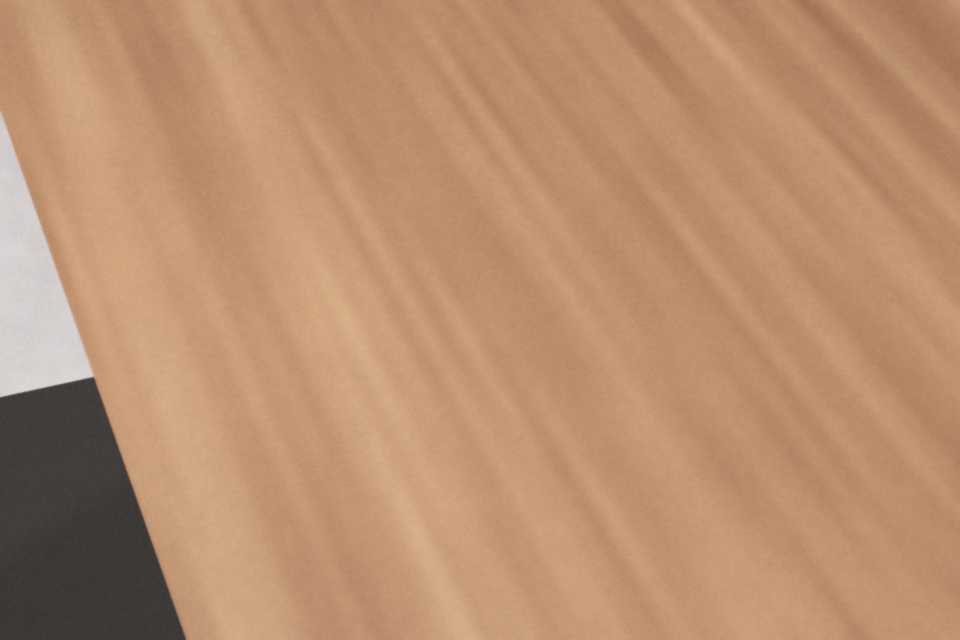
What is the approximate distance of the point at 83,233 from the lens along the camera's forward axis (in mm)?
162

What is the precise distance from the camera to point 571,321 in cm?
15.0

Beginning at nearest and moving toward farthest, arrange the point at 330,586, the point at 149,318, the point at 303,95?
1. the point at 330,586
2. the point at 149,318
3. the point at 303,95

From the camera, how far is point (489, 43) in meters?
0.180

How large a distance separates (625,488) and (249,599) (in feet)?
0.124

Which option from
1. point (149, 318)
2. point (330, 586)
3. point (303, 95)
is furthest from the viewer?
point (303, 95)

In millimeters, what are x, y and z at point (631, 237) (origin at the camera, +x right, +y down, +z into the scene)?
(17, -9, 158)

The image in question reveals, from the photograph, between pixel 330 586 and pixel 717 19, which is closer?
pixel 330 586

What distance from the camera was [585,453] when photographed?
0.140 m

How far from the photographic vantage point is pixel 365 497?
0.138 metres

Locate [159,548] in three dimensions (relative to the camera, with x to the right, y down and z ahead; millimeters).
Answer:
(-31, 22, 135)

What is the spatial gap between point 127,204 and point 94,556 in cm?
39.9

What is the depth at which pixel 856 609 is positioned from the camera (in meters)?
0.128

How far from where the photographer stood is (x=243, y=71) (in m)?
0.178

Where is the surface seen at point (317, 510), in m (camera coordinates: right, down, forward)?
(-0.016, 0.019, 0.137)

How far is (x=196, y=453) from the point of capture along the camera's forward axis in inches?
5.58

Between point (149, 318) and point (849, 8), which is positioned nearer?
point (149, 318)

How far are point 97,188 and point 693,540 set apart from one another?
0.271 feet

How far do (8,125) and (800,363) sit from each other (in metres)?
0.101

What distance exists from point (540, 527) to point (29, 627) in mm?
429

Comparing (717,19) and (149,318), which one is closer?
(149,318)

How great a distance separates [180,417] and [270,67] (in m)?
0.055

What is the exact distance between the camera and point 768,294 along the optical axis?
15.2 cm
